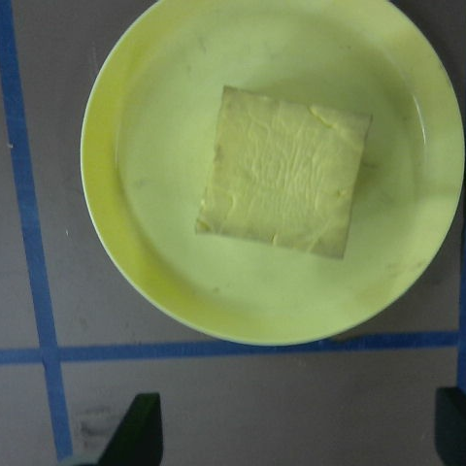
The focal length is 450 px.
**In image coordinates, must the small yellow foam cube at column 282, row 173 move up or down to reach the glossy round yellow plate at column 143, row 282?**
Down

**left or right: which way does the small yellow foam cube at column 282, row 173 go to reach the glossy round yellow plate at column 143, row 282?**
Left

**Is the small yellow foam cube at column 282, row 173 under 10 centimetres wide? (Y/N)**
Y

